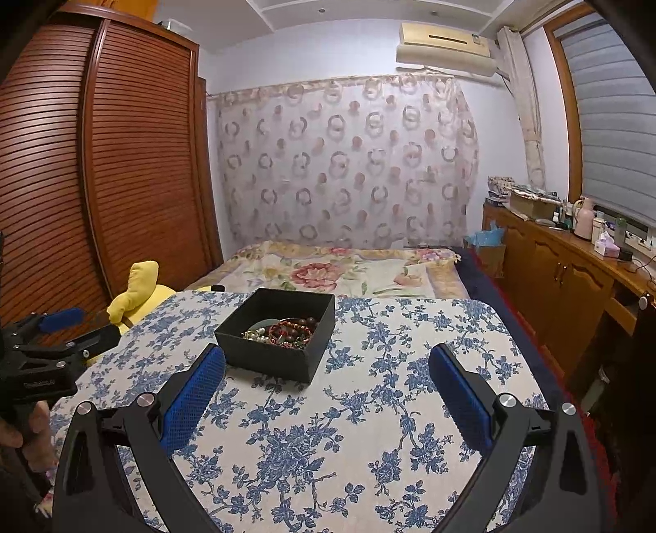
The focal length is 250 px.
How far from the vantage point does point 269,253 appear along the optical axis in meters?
1.472

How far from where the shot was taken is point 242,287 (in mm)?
1105

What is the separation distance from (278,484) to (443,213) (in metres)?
2.225

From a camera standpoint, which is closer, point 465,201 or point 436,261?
point 436,261

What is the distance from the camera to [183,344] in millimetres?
362

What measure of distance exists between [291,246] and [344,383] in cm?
136.1

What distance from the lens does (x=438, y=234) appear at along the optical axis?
207.2 centimetres

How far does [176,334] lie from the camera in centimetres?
38.5

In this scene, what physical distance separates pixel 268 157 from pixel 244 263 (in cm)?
118.7

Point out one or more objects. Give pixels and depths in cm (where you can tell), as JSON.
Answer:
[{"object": "black open box", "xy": [262, 356], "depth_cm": 28.8}, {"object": "cluttered sideboard", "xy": [565, 262]}, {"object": "wooden wardrobe", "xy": [102, 184]}]

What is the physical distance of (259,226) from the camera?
231.2 cm

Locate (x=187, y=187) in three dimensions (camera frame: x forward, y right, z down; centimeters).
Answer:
(116.0, -75.5, -48.5)

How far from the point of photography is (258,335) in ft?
1.166

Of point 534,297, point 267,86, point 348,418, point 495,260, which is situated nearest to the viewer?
point 348,418

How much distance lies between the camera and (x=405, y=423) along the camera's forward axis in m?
0.224

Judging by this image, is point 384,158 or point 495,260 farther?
point 384,158

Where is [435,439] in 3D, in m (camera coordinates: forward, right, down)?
(0.199, 0.109, 0.164)

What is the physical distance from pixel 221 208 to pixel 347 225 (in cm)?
121.8
